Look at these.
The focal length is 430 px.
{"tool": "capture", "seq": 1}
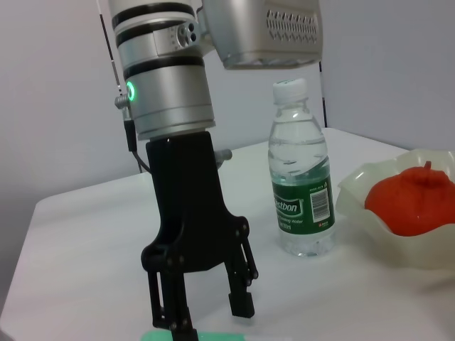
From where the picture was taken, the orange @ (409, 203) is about 0.422 meters away.
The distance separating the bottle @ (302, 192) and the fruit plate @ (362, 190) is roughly 0.110 meters.
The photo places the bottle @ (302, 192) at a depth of 0.414 meters.
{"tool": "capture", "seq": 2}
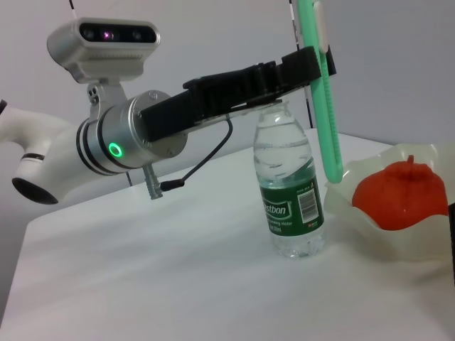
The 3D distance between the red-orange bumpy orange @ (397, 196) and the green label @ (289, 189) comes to 0.110 meters.
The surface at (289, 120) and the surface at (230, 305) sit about 0.185 meters from each other.
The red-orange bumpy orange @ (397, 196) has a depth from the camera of 0.430 meters.
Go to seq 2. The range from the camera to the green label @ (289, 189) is 0.418 meters.
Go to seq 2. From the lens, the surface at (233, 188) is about 0.707 meters away.
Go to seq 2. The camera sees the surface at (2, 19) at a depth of 0.695 meters.
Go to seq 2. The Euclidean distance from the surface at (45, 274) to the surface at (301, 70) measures 0.447 meters.
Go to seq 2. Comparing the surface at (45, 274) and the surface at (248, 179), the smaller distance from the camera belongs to the surface at (45, 274).
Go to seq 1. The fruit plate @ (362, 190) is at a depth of 0.489 meters.
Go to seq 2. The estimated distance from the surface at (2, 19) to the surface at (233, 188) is 0.459 meters.
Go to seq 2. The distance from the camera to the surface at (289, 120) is 0.415 meters.
